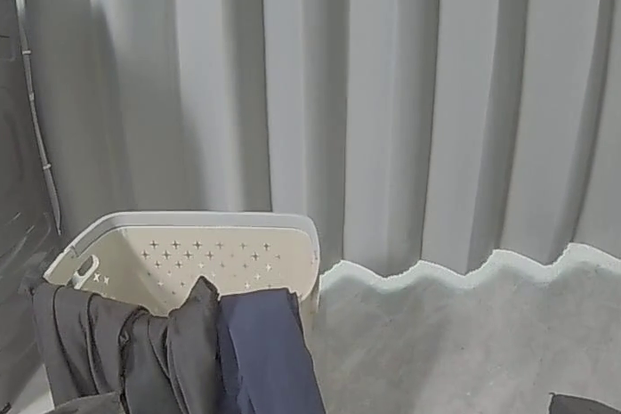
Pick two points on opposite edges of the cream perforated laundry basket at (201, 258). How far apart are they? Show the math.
True size ≈ 40.3 cm
Endpoints: (78, 234), (318, 282)
Size in the image = √((318 − 78)² + (282 − 234)²) = 245 px
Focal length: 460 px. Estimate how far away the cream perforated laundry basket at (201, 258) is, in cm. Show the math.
Distance = focal length × true size / size in the image = 460 × 40.3 / 245 = 75.7 cm
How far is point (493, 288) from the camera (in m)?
1.117
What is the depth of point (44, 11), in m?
0.924
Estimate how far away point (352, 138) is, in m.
1.098
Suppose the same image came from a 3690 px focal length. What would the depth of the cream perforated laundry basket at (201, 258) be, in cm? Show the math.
Distance = focal length × true size / size in the image = 3690 × 40.3 / 245 = 607.0 cm
